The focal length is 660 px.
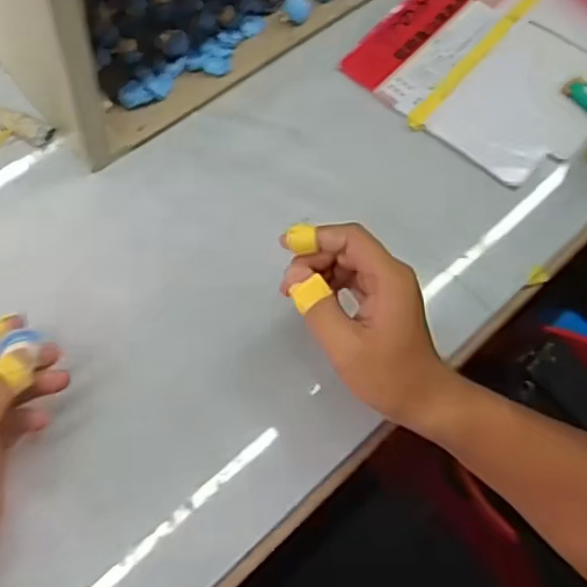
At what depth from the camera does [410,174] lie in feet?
1.896

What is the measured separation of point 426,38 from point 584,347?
40.9cm

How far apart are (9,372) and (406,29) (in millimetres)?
490

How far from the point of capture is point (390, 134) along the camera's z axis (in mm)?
590

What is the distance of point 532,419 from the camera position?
446 millimetres

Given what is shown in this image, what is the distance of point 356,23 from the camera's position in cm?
63.4

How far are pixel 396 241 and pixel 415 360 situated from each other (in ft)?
0.503

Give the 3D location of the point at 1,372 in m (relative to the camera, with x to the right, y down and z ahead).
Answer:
(-0.173, 0.044, 0.392)

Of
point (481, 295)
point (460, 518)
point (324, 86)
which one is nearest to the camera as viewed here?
point (481, 295)

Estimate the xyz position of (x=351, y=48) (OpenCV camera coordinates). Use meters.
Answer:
(0.058, -0.244, 0.624)

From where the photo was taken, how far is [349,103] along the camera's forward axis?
1.973ft

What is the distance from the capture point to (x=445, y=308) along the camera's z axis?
1.775 ft

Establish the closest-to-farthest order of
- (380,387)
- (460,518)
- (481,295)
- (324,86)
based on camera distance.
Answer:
(380,387) < (481,295) < (324,86) < (460,518)

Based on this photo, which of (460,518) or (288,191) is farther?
(460,518)

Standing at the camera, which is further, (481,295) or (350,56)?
(350,56)

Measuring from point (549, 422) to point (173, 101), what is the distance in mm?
388

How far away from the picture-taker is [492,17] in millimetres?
638

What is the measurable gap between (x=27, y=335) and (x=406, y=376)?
9.51 inches

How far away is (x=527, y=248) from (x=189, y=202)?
28.2 centimetres

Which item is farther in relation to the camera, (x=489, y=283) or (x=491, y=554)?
(x=491, y=554)

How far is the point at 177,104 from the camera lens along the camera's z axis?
0.575 m

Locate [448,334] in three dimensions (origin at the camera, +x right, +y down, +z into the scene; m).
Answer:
(0.117, 0.026, 0.529)

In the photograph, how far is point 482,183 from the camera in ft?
1.909
